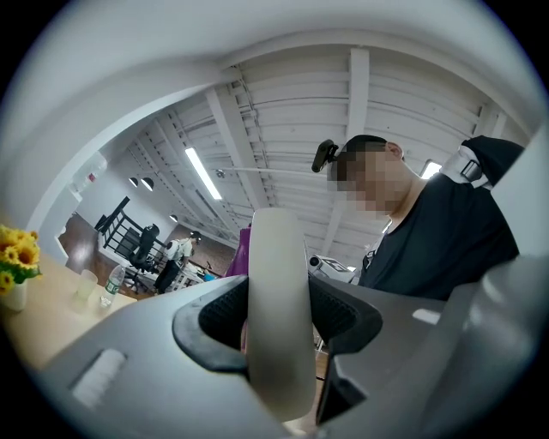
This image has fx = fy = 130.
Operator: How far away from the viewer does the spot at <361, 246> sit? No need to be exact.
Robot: 2.8 m
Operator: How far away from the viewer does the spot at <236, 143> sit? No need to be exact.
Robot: 1.7 m
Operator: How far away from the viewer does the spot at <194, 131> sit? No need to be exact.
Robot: 2.1 m
